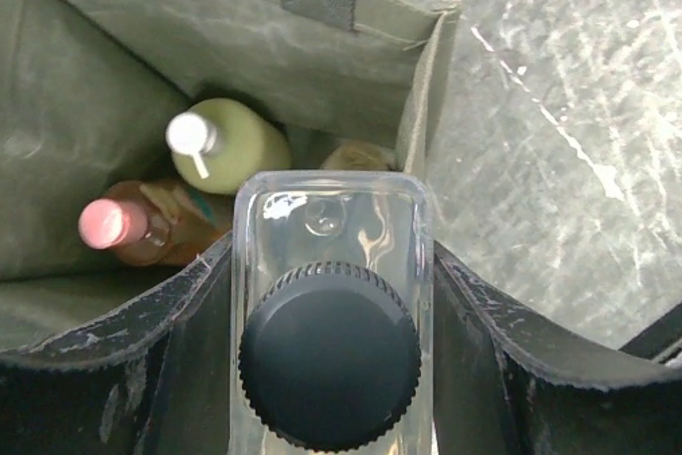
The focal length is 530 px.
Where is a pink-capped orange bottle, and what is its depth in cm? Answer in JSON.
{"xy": [151, 222], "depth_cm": 35.9}
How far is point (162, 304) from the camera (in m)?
0.093
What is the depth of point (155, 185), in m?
0.386
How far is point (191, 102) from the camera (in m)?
0.487
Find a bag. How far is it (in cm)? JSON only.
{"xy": [109, 20], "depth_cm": 34.2}
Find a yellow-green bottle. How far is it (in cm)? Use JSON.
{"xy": [221, 142], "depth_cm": 39.5}
